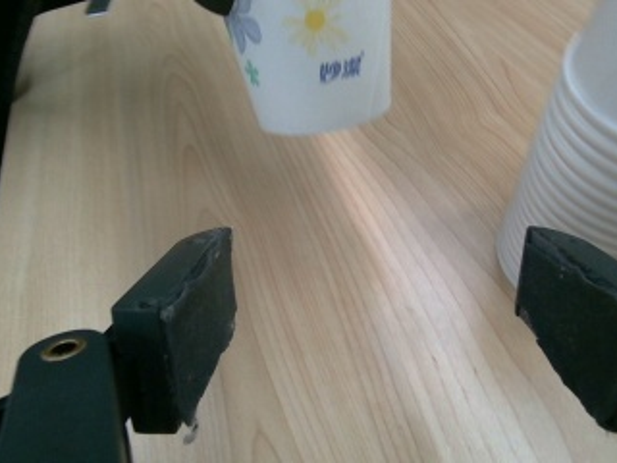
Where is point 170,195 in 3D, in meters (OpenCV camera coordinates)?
(-0.082, -0.021, 0.257)

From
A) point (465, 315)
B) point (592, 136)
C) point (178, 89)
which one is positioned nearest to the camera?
point (592, 136)

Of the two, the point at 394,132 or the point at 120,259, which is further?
the point at 394,132

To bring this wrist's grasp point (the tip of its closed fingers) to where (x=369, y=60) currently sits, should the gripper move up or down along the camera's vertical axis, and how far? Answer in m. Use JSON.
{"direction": "up", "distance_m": 0.070}

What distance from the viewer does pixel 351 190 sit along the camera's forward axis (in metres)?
0.24

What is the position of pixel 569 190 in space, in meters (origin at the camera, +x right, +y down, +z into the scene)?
(0.086, -0.014, 0.130)

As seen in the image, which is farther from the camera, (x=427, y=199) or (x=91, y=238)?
(x=91, y=238)

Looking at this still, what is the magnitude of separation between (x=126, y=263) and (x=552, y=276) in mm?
212

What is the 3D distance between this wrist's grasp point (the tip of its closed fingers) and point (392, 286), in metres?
0.09

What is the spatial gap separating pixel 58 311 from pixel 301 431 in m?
0.14

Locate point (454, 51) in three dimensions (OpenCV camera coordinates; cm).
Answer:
(10.6, -13.2, 29.7)

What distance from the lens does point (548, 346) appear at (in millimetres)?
86

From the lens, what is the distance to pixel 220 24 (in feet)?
1.20

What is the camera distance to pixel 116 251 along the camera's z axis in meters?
0.24

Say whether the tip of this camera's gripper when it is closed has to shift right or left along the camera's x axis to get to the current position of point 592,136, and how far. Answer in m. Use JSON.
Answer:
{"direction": "right", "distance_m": 0.064}

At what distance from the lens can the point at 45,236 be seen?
256 millimetres

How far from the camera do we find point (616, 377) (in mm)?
66

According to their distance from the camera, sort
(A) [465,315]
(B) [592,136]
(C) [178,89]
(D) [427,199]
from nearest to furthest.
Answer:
1. (B) [592,136]
2. (A) [465,315]
3. (D) [427,199]
4. (C) [178,89]

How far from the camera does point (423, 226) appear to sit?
216mm

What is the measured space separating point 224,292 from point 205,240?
0.01 m

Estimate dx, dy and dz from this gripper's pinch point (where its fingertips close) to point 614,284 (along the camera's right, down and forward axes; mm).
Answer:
(35, 1, -43)

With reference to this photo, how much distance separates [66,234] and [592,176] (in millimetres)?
263

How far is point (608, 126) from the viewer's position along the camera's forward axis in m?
0.11

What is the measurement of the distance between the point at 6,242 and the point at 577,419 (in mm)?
307

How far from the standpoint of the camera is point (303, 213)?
0.23 metres

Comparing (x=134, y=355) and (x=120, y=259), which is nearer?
(x=134, y=355)

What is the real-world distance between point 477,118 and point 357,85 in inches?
5.32
